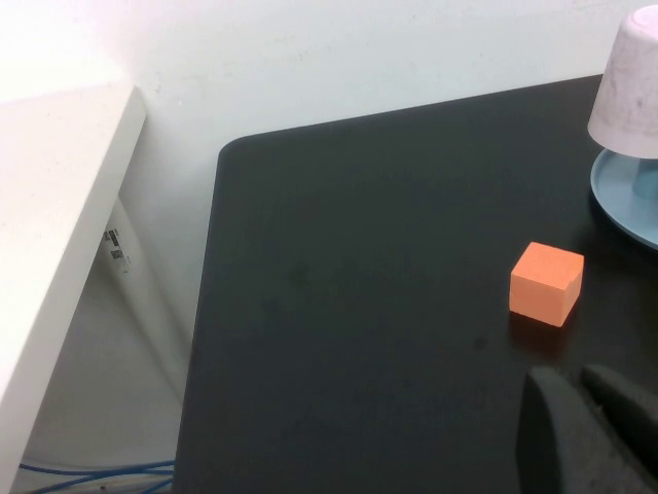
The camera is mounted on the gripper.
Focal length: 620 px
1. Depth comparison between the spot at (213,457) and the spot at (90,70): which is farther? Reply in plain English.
I think the spot at (90,70).
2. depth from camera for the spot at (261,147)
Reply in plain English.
It's about 28.1 in away.
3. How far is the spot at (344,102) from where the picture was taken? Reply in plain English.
The depth is 29.0 in.
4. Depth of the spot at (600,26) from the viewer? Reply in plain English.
Somewhere near 27.3 in.
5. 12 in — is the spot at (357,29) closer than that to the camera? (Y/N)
N
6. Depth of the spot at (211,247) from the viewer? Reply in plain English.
It's about 23.0 in away.
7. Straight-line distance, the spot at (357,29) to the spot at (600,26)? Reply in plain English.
Best guess: 10.6 in.
